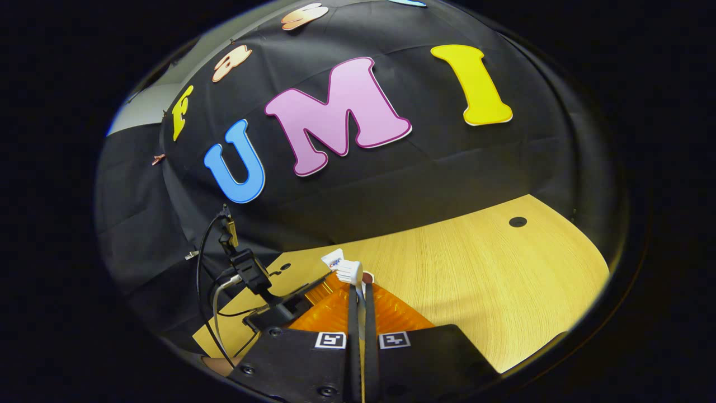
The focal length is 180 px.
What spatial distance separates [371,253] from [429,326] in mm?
464

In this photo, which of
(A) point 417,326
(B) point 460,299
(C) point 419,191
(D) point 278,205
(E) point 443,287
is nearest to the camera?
(A) point 417,326

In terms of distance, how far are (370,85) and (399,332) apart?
0.514 meters

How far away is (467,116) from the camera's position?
337mm

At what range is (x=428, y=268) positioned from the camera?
0.362 meters

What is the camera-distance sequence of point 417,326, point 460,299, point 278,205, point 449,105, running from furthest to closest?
point 278,205 > point 449,105 > point 460,299 > point 417,326

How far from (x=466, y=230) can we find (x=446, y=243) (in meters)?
0.074

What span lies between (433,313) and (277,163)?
1.964 ft

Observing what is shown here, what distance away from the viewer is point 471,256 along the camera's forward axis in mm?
326

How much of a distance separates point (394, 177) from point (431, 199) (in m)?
0.132

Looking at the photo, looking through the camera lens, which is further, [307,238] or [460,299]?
[307,238]

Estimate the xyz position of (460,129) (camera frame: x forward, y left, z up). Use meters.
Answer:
(0.363, -0.259, 0.222)

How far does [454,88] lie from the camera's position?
0.310m

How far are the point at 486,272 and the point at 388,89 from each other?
1.698ft

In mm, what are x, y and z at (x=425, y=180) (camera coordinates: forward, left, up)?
(462, -184, 80)

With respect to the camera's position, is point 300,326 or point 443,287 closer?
point 300,326

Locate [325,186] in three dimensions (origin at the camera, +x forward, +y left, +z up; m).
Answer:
(0.533, 0.095, 0.070)

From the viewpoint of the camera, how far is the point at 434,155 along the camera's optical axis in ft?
1.373

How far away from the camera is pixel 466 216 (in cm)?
47.9

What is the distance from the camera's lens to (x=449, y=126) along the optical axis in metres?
0.368

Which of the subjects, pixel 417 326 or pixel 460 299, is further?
pixel 460 299

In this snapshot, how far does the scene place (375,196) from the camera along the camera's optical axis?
0.522m

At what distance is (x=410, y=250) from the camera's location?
460mm
